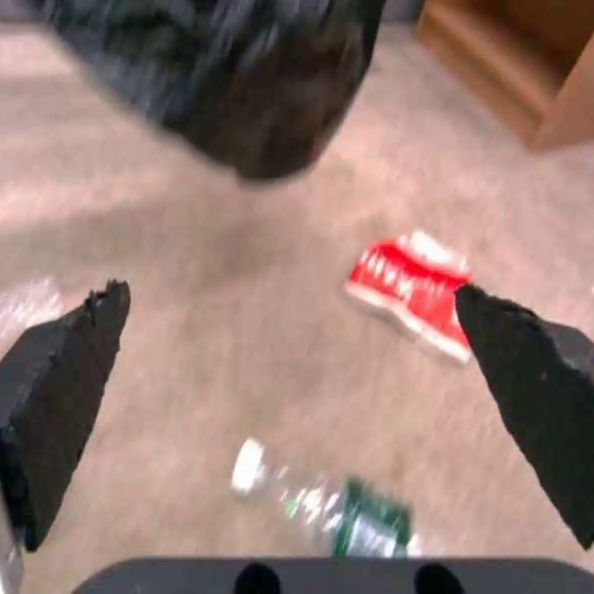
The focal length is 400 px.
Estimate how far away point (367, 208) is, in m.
0.637
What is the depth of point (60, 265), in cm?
47.1
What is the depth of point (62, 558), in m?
0.323
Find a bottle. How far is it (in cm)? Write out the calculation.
Position in the image: (353, 522)
Edges: (232, 473), (409, 541)
Size in pixels = sqrt((409 - 232)^2 + (541 - 473)^2) = 190 px
Physical size ≈ 15.1 cm
Distance from the camera = focal length * physical size / size in pixels = 400 * 15.1 / 190 = 31.8 cm
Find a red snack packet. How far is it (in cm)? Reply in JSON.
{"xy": [408, 277], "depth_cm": 52.5}
